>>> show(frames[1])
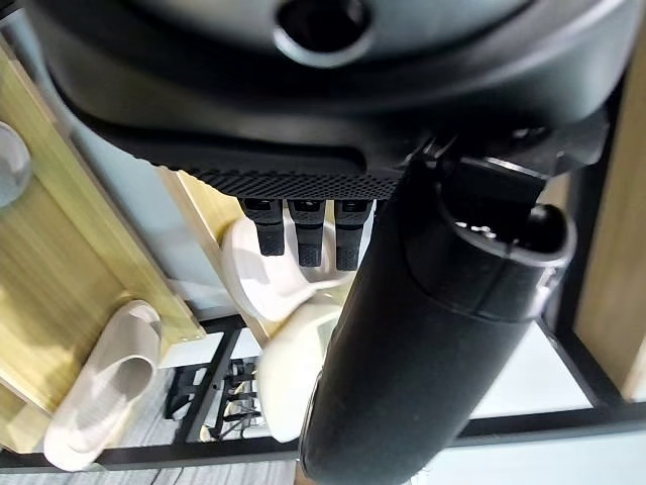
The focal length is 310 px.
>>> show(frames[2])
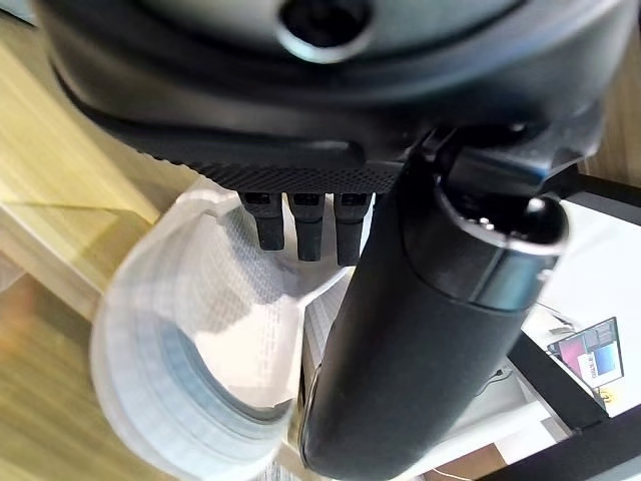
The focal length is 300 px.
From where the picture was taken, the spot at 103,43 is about 4.1 centimeters away.
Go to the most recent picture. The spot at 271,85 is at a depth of 4.5 centimeters.
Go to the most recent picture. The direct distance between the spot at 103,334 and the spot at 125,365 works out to 1.4 centimeters.
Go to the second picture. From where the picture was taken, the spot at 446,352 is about 6.2 centimeters away.
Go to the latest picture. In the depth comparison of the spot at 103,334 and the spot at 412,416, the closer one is the spot at 412,416.
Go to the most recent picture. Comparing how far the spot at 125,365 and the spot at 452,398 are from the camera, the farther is the spot at 125,365.
